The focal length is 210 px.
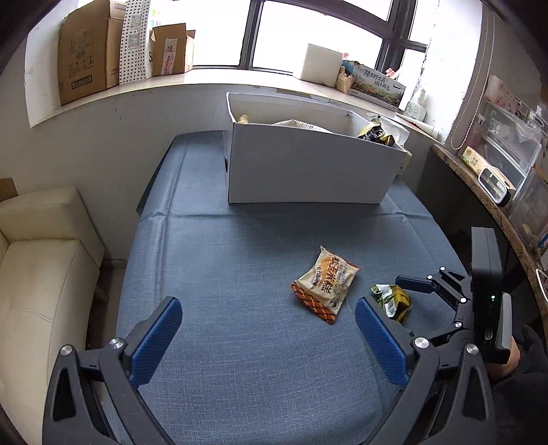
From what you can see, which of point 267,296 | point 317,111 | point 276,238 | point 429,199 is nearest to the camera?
point 267,296

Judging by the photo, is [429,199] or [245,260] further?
[429,199]

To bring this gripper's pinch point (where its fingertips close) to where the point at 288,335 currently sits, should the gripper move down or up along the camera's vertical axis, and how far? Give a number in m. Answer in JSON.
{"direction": "down", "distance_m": 0.060}

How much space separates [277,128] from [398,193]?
35.3 centimetres

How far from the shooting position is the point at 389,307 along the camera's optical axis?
0.652ft

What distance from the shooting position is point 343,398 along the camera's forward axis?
14.7 centimetres

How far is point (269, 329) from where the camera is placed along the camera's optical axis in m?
0.188

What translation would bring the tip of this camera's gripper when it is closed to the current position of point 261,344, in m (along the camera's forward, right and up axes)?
(0.047, -0.008, -0.064)

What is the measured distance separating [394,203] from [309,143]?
257mm

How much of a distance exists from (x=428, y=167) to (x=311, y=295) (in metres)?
0.812

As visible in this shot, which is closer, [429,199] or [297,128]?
[297,128]

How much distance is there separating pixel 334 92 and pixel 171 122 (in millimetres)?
547

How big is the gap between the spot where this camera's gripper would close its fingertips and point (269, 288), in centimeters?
9.0

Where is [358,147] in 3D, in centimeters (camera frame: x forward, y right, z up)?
(25.9, 12.5, 12.7)

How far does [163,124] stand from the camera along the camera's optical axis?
1.354 ft

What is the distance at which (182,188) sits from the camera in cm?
30.1

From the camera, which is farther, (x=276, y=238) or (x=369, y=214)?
(x=369, y=214)

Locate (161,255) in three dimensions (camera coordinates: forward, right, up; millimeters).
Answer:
(219, -125, -21)

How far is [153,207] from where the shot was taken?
0.267 m

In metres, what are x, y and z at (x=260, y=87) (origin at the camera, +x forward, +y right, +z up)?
(0.399, -0.023, 0.347)

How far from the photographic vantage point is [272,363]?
0.546 ft

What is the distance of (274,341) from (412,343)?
0.464 feet

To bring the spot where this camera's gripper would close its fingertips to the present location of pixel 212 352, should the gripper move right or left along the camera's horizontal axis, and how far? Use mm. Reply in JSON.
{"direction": "left", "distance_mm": 52}

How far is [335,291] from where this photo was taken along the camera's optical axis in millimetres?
209

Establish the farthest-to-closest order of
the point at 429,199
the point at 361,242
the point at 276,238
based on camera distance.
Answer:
the point at 429,199 > the point at 361,242 > the point at 276,238

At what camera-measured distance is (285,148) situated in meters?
0.243

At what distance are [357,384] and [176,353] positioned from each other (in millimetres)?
176
